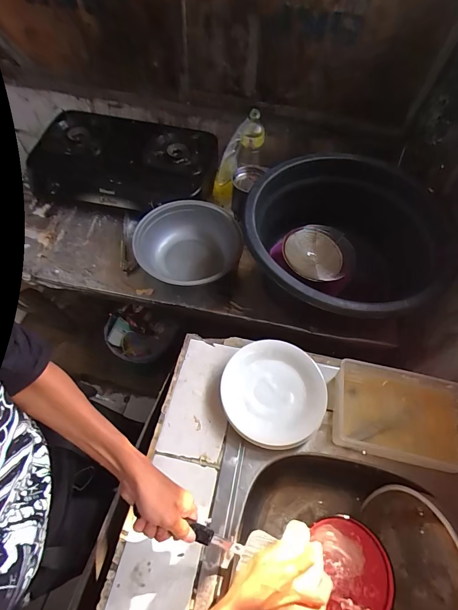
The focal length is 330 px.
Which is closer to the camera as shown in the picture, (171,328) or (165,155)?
(165,155)

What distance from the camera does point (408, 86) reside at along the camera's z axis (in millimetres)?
1178

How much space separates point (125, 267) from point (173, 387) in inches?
17.61

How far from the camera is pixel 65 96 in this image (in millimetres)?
1095

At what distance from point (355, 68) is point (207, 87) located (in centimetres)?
48.9

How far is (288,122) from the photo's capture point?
1127mm

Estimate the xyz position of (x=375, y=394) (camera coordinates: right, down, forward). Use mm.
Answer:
(286, 174, 637)

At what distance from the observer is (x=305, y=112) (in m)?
1.11

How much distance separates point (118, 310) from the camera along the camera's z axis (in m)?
1.18

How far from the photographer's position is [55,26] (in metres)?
0.97

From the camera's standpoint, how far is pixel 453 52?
105.2 centimetres

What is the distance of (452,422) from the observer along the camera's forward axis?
602mm

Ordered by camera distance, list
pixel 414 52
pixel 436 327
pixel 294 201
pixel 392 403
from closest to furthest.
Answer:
pixel 392 403, pixel 436 327, pixel 294 201, pixel 414 52

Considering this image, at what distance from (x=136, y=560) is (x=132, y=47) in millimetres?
1292

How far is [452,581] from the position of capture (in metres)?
0.53

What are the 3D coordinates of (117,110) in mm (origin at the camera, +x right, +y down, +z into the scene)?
(-380, -661, 1110)

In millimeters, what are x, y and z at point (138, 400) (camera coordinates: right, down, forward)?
(-373, 392, 1343)

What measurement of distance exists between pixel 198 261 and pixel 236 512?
0.66 meters

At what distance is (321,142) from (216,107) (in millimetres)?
387

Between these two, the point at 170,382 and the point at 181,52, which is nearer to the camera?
the point at 170,382

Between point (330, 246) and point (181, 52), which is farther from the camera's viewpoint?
point (181, 52)

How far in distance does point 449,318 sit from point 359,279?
25.1 cm

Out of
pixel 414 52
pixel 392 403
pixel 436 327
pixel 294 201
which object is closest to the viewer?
pixel 392 403
